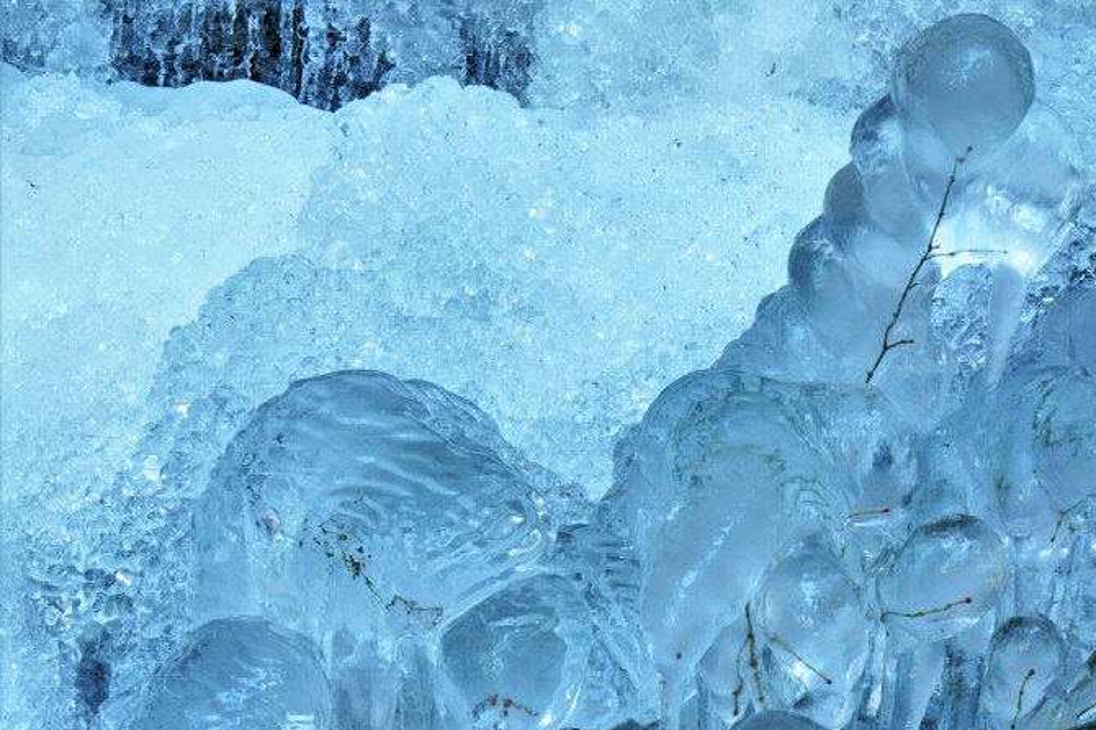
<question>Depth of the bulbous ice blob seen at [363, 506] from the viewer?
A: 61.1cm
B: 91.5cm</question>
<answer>B: 91.5cm</answer>
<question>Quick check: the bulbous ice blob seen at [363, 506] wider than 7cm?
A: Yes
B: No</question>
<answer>A: Yes</answer>
